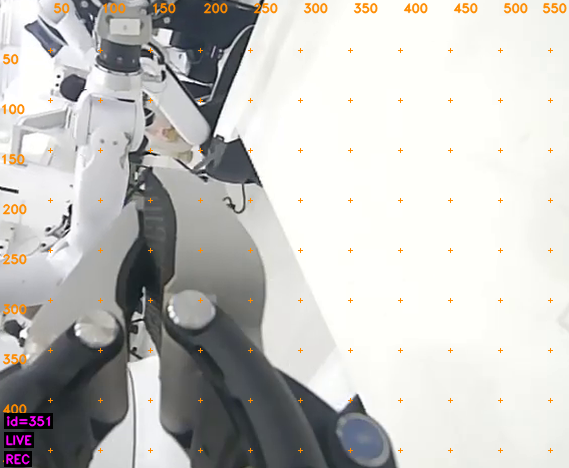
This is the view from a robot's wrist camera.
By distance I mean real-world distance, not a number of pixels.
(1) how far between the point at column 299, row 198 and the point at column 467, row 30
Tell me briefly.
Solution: It comes to 20.3 centimetres.
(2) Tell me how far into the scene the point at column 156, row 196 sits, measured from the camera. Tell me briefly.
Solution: About 11.4 centimetres from the camera.
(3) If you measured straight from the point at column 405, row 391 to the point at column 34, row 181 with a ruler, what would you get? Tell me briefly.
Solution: Close to 576.7 centimetres.
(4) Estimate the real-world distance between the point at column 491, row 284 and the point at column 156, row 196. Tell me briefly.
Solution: About 20.1 centimetres apart.
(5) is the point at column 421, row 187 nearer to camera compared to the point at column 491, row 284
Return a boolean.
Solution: False
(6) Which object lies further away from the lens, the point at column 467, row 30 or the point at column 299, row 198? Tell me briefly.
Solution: That would be the point at column 299, row 198.
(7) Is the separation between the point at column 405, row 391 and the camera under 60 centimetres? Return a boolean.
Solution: True
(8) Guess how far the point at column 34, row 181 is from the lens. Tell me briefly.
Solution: Estimated at 508.6 centimetres.
